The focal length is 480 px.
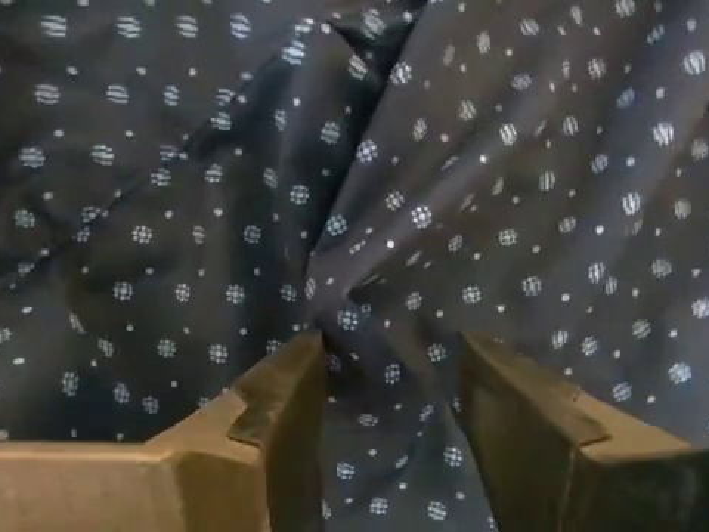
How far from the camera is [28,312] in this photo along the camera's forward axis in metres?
0.10

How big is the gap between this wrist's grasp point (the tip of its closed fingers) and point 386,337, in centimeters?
0.7

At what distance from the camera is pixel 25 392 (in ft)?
0.30

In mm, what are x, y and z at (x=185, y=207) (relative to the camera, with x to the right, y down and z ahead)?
(-43, -15, 121)

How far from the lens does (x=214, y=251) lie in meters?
0.12

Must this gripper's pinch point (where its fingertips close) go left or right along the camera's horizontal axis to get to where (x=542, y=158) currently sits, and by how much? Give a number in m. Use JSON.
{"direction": "right", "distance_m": 0.039}

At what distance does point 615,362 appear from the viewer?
133mm

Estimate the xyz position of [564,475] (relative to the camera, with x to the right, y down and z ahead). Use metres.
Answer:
(0.028, 0.027, 0.062)

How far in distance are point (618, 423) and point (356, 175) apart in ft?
0.23

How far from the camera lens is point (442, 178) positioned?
113mm

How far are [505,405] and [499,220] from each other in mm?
57

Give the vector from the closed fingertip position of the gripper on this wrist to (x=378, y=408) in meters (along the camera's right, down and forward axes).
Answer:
(-0.003, 0.016, 0.011)

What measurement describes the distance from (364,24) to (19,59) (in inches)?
3.09

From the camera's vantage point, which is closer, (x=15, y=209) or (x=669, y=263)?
(x=15, y=209)

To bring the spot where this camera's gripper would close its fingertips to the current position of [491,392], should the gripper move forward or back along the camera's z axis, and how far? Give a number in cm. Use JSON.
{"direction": "back", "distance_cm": 2.6}

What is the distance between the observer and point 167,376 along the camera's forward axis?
122 millimetres

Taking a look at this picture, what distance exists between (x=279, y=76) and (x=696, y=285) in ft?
0.41

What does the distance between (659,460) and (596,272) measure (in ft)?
0.29

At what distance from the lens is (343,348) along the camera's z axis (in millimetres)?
115

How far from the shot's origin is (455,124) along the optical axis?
11.3 cm

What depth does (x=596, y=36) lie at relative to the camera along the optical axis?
120 millimetres

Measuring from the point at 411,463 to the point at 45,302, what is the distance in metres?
0.10

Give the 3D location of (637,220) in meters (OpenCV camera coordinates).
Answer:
(0.075, -0.012, 0.127)

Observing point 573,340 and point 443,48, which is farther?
point 573,340

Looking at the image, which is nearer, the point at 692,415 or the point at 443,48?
the point at 443,48
